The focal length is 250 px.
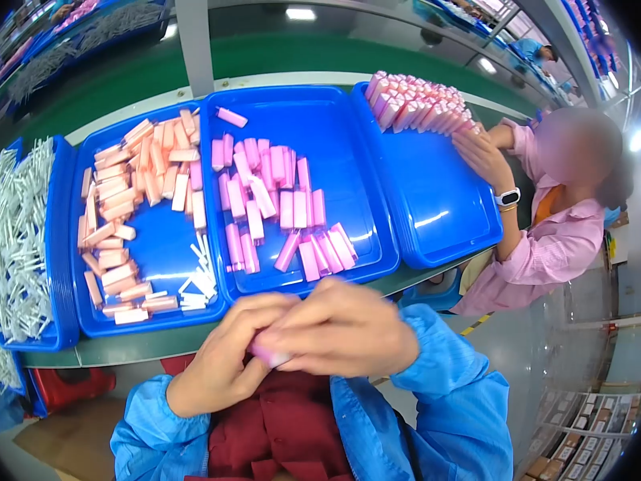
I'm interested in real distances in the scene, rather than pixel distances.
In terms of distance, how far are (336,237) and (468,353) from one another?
226mm

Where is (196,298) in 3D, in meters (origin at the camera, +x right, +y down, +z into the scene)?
(-0.157, 0.074, 0.278)

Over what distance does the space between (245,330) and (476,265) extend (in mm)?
785

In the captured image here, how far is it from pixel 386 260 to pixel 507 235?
1.009 feet

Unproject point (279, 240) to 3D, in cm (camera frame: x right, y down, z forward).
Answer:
(-5.4, 0.0, 31.7)

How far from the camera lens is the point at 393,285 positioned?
1.210 feet

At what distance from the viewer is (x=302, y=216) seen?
323 mm

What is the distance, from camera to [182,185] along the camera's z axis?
28.4 centimetres

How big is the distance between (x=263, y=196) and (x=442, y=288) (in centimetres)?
105.7

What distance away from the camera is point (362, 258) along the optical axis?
13.80 inches

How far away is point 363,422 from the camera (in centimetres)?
19.2

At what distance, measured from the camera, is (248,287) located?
299mm

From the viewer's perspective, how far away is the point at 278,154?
1.034 feet

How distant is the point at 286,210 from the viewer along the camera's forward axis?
320 millimetres

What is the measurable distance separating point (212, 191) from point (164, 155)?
0.101 meters

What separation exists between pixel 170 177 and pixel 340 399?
1.179 feet

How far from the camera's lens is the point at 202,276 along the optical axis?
0.939ft

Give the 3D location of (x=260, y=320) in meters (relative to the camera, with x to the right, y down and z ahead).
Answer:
(-0.048, 0.063, 0.183)
